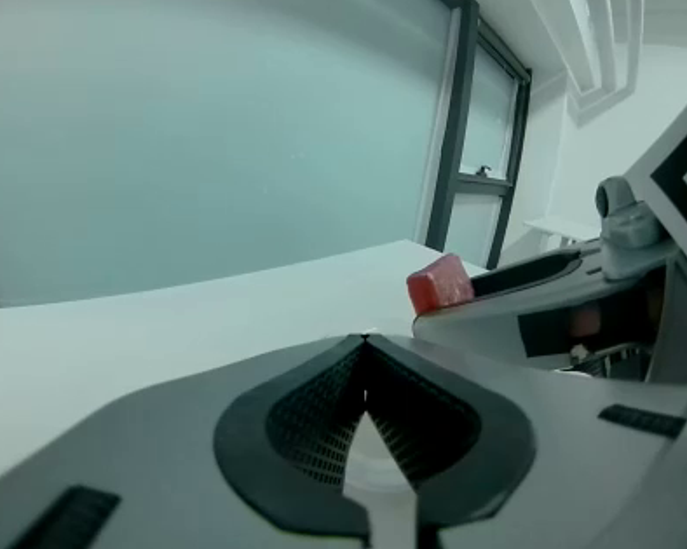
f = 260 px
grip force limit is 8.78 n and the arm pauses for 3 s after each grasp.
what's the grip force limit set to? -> 8.78 n
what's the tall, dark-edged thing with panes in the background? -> a window frame
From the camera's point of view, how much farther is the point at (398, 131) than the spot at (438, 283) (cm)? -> 75.0
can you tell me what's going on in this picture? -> a gripper's-eye view of a white table by a frosted window, with a small red block held by or resting against another grey gripper-like device on the right.
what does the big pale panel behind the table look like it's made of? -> it looks like frosted glass.
